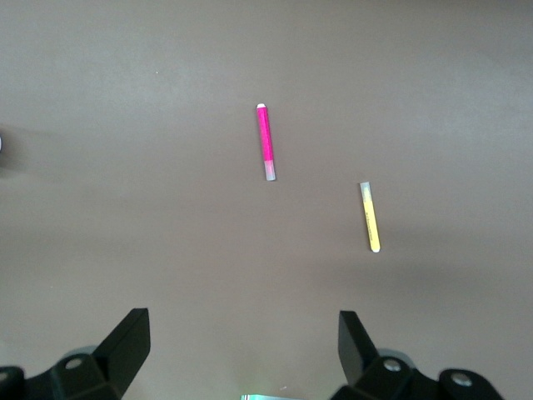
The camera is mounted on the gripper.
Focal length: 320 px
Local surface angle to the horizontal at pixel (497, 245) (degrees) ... 0 degrees
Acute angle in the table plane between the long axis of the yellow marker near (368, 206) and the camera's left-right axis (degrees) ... 77 degrees
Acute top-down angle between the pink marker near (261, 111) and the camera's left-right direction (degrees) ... 83 degrees
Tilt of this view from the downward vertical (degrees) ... 10 degrees
